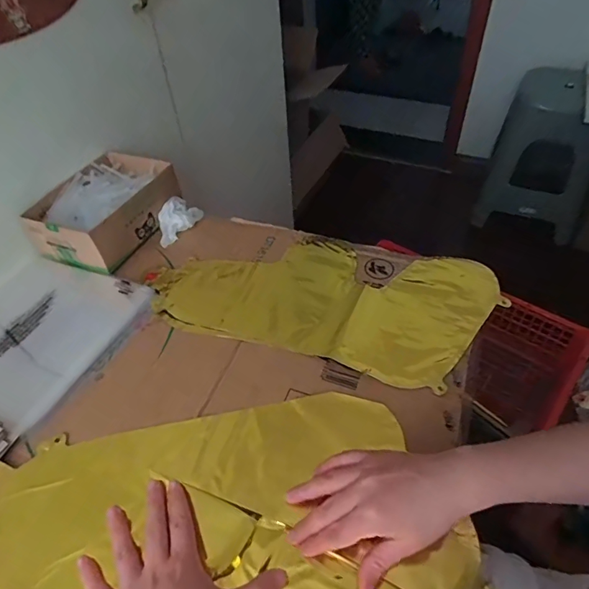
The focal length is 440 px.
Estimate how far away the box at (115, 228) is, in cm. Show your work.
Edge pixels: (49, 258), (167, 162)
Real span ~ 21.8 cm
Apparent span = sqrt((167 - 49)**2 + (258 - 162)**2) = 152 px
Depth = focal length * real span / apparent span = 440 * 21.8 / 152 = 63.1 cm
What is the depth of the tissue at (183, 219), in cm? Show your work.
Edge pixels: (160, 245), (201, 210)
Real span ~ 7.9 cm
Apparent span = sqrt((201 - 160)**2 + (245 - 210)**2) = 54 px
Depth = focal length * real span / apparent span = 440 * 7.9 / 54 = 64.4 cm
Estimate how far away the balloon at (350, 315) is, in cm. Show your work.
Edge pixels: (148, 282), (479, 329)
Real span ~ 41.2 cm
Apparent span = sqrt((479 - 148)**2 + (329 - 282)**2) = 334 px
Depth = focal length * real span / apparent span = 440 * 41.2 / 334 = 54.3 cm
